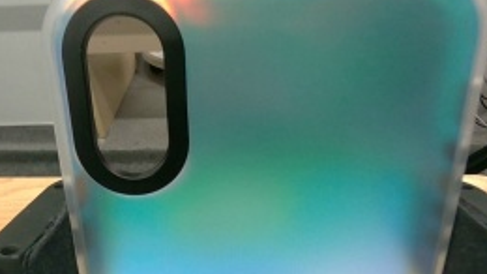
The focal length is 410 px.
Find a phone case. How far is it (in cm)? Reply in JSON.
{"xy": [274, 199], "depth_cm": 6.9}
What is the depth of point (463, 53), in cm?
5.9
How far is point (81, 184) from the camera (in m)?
0.068
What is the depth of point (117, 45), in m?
1.298
